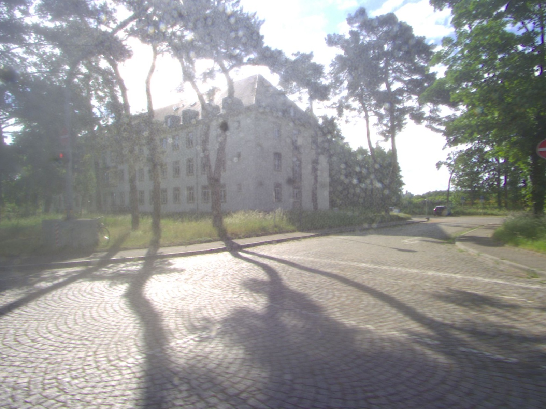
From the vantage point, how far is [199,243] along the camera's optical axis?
13.7 m

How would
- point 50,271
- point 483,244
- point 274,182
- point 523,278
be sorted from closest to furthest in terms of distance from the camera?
point 523,278 → point 50,271 → point 483,244 → point 274,182

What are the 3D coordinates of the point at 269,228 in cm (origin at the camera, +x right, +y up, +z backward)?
(-20, -127, -1832)

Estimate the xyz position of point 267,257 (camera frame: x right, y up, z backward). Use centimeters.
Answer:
(-17, -157, -1020)

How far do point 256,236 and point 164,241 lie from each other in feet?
15.3

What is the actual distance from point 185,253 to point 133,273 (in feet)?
12.4

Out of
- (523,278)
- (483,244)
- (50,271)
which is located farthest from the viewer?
(483,244)

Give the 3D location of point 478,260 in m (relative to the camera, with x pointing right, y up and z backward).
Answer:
(6.13, -1.60, -10.15)

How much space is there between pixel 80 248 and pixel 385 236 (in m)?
13.6

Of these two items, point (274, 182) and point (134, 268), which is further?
point (274, 182)

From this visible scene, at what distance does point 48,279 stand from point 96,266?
2170mm

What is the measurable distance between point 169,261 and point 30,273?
11.0ft

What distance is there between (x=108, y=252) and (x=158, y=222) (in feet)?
26.2

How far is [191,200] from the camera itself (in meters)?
43.8

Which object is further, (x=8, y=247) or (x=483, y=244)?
(x=483, y=244)

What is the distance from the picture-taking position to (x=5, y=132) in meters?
16.8

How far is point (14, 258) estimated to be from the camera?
32.7 feet

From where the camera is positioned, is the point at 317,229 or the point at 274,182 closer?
the point at 317,229

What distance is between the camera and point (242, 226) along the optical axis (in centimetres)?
1710

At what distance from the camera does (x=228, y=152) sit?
129 feet

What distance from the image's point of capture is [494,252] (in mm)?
10832

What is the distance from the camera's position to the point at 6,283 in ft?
21.7

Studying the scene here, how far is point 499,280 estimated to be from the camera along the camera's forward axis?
717 cm
